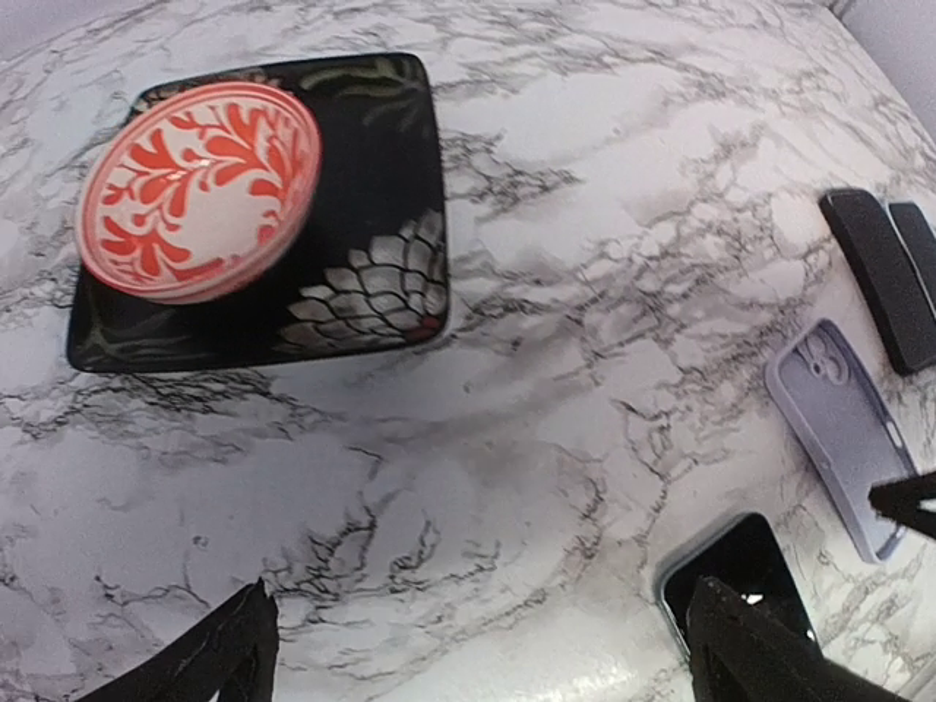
Would moving the gripper left take it toward the red-and-white patterned bowl at pixel (198, 192)?
yes
Keeping the gripper fixed, which way in the image must the black square plate at pixel (373, 176) be moved to line up with it: left or right?
right
For the gripper to move toward the red-and-white patterned bowl at pixel (198, 192), is the correct image-space direction up or down?
up
